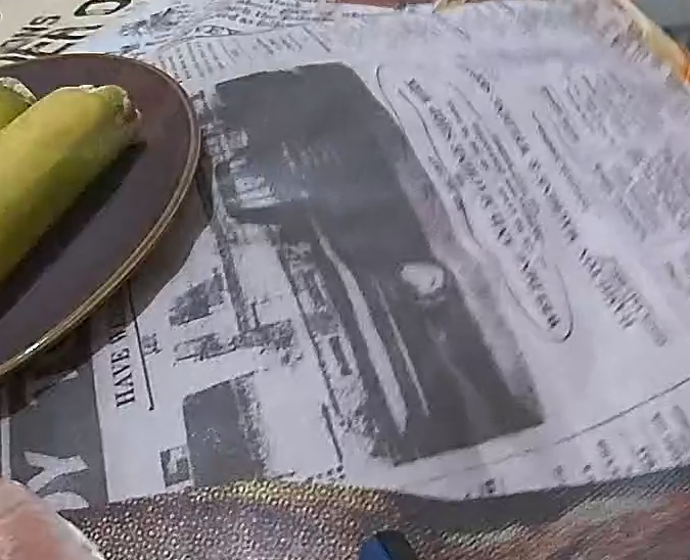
Q1. I'd like the distance from the camera to the point at <32, 555>.
a) 64 mm
b) 39 mm
c) 24 mm
d) 105 mm
A1. d)

Q2. Between the point at <640, 88> and the point at <454, 347>, which is at greater depth?
a) the point at <454, 347>
b) the point at <640, 88>
A2. b)

Q3. Depth of the point at <317, 502> from the viewer?
a) 269 mm
b) 130 mm
A3. b)

Q4. What's the depth of the point at <17, 276> in this frame?
a) 568 mm
b) 174 mm
c) 314 mm
d) 96 mm
A4. b)

Q5. What's the depth to the point at <381, 95>?
a) 23 mm
b) 50 mm
c) 109 mm
d) 237 mm
A5. d)

Q6. Find the distance between the point at <260, 283> and the camera.
a) 65 mm
b) 280 mm
c) 172 mm
d) 105 mm
A6. c)

Q7. What's the spatial distance between the point at <381, 95> and the point at <454, 347>?
a) 269 mm
b) 113 mm
c) 175 mm
d) 415 mm
A7. b)

